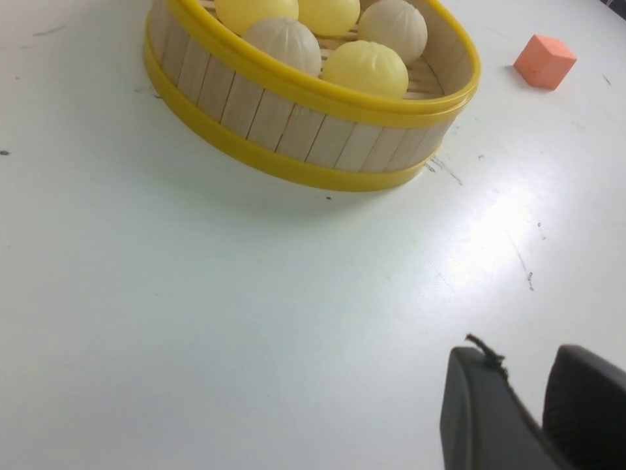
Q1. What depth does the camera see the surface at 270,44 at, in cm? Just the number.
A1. 34.2

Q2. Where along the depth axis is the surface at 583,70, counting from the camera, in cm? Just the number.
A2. 67.2

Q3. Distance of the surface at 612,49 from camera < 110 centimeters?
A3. Yep.

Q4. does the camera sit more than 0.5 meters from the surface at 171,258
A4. Nope.

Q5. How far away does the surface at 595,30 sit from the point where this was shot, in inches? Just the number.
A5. 31.3

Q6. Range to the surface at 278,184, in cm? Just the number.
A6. 35.4

